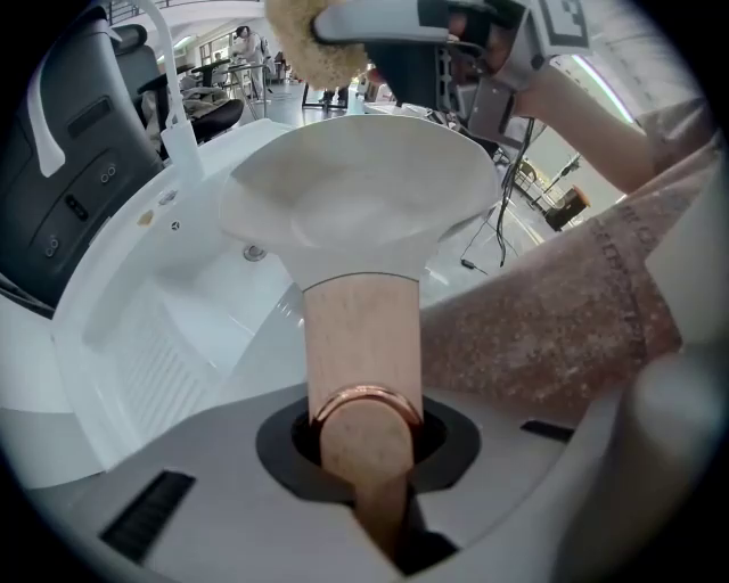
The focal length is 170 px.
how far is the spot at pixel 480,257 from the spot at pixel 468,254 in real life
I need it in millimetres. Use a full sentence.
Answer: Taking depth into account, the spot at pixel 468,254 and the spot at pixel 480,257 are 155 mm apart.
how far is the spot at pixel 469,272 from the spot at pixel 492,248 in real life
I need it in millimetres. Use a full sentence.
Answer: Taking depth into account, the spot at pixel 492,248 and the spot at pixel 469,272 are 613 mm apart.
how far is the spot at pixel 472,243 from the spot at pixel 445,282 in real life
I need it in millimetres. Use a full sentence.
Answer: Taking depth into account, the spot at pixel 445,282 and the spot at pixel 472,243 are 688 mm apart.
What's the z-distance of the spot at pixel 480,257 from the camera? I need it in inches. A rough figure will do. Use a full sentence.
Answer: From the viewpoint of this photo, the spot at pixel 480,257 is 59 in away.
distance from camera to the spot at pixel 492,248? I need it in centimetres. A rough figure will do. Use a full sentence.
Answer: The spot at pixel 492,248 lies at roughly 162 cm from the camera.
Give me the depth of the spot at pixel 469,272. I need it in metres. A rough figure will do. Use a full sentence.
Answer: The camera is separated from the spot at pixel 469,272 by 1.39 m.
